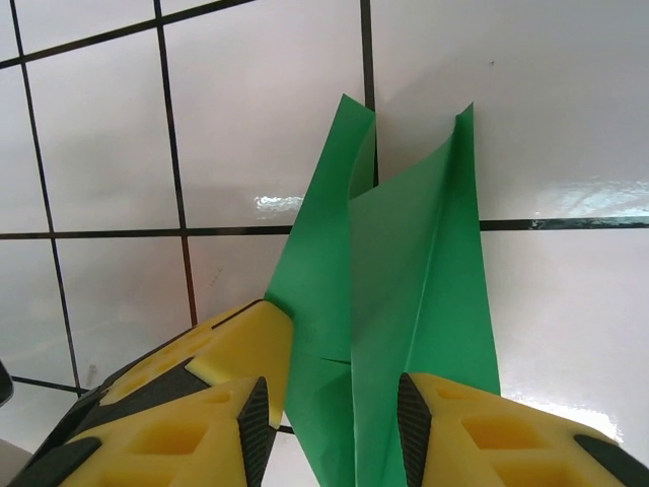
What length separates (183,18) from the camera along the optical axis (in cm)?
18.3

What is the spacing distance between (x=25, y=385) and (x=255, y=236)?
0.723 ft

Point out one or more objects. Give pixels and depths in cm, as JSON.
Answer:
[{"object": "creased paper", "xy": [406, 264], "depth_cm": 13.6}]

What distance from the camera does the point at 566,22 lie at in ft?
0.429

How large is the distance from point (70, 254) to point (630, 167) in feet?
0.904

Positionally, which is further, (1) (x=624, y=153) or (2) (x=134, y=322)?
(2) (x=134, y=322)

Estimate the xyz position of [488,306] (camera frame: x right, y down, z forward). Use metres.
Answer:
(0.061, 0.022, 0.148)

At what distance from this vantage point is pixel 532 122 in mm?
139

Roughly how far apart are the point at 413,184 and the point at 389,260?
0.026 m

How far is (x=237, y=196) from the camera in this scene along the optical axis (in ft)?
0.616

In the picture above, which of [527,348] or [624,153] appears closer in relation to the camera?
[624,153]

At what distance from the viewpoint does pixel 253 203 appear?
0.185 meters

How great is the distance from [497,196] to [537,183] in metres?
0.014

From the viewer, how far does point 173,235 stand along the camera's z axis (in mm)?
206

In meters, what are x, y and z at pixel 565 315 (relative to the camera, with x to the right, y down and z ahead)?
(0.089, 0.025, 0.146)

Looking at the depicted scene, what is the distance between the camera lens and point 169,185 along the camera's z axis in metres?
0.201

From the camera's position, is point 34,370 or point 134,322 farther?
point 34,370

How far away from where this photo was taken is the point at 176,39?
0.185 m
